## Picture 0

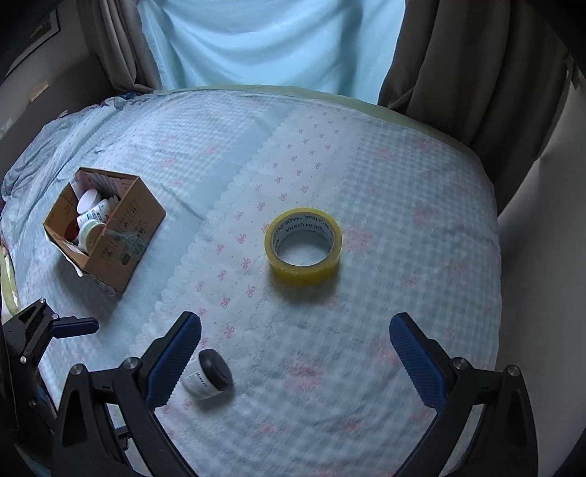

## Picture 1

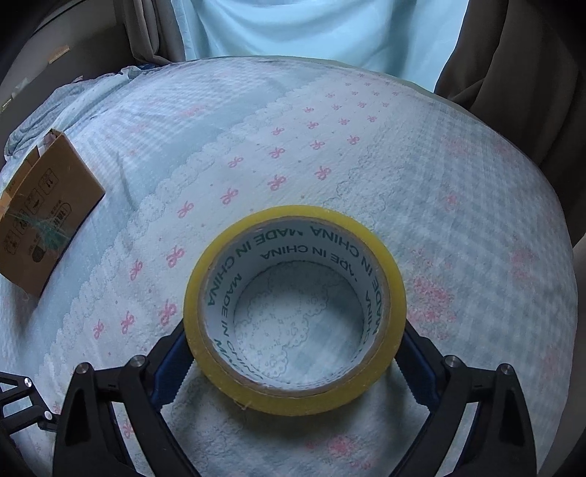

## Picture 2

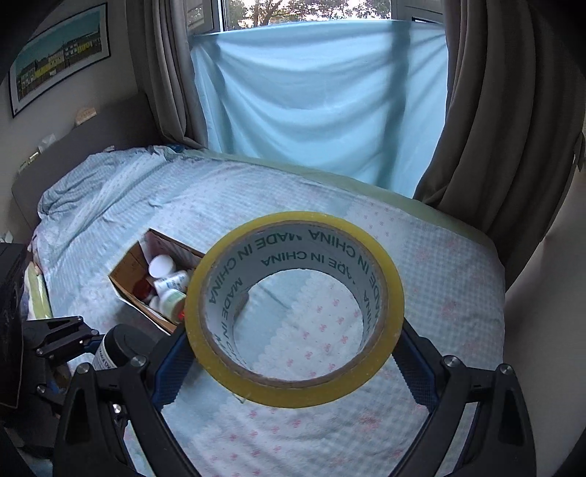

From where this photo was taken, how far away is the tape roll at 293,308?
0.436 m
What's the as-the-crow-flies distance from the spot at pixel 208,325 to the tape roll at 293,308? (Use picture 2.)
0.361 m
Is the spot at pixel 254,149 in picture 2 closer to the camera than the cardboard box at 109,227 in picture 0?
No
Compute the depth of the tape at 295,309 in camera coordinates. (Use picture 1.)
0.118 m
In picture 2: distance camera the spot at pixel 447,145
0.478 m
